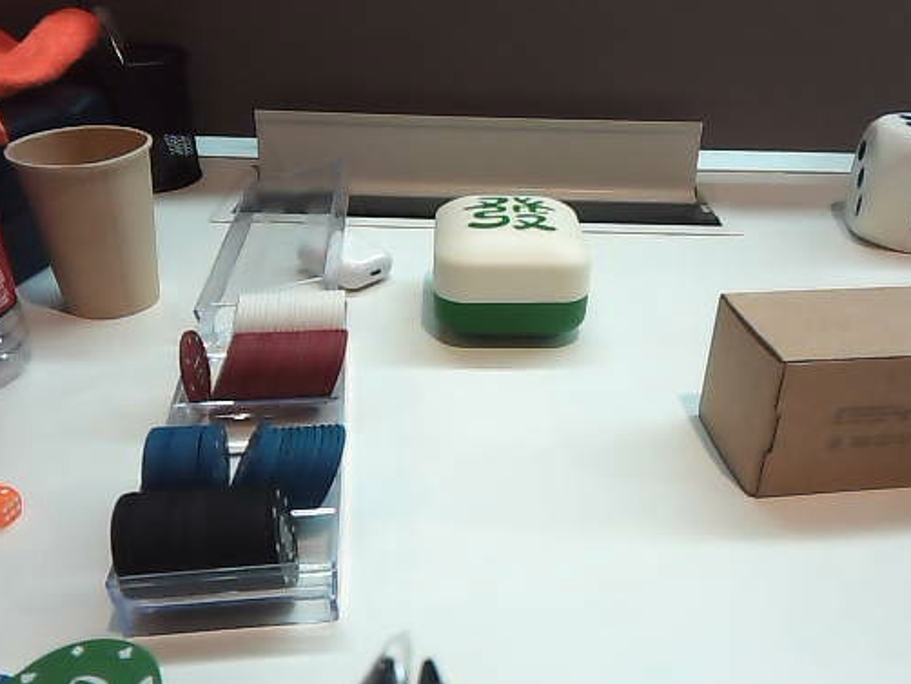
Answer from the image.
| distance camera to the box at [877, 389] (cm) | 34 |
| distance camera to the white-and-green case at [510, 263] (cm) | 44 |
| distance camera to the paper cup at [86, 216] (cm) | 44 |
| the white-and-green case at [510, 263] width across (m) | 0.08 |
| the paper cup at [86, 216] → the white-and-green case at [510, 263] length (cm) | 23 |
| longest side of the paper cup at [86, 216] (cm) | 11 |
